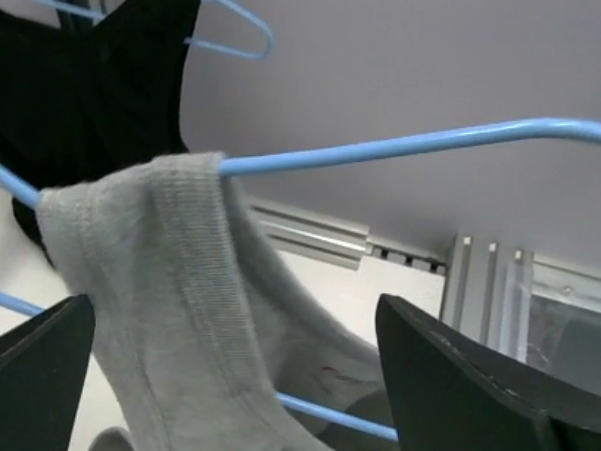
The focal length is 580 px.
Were the black garment at x=67, y=108 exchanged with an item placed at the very middle of the picture, in which direction, right or left, would the black garment at x=67, y=108 be carried?
(1) left
(2) right
2
Of the two sideways gaps around the cloth at x=171, y=218, is the gap to the left border the larger one?
(1) no
(2) yes
1
